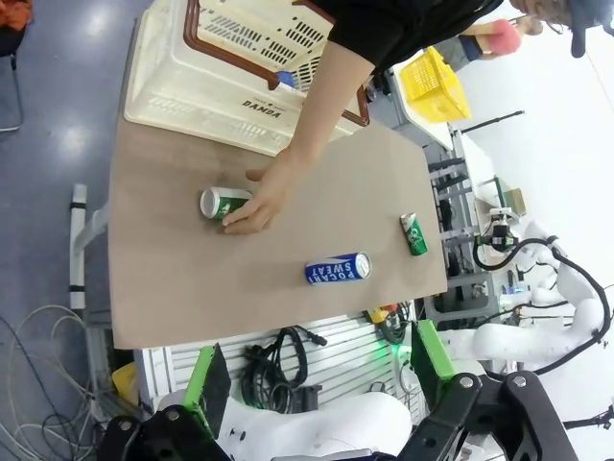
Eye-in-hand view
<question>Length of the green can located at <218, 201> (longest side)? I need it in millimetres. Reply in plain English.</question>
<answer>At full length, the green can located at <218, 201> measures close to 74mm.</answer>
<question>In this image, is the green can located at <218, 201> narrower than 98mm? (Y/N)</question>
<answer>Y</answer>
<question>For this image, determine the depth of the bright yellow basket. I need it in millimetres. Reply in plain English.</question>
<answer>From the lens, the bright yellow basket is about 1280mm away.</answer>
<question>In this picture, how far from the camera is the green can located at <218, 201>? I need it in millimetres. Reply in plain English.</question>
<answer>Relative to the camera, the green can located at <218, 201> sits at a depth of 534mm.</answer>
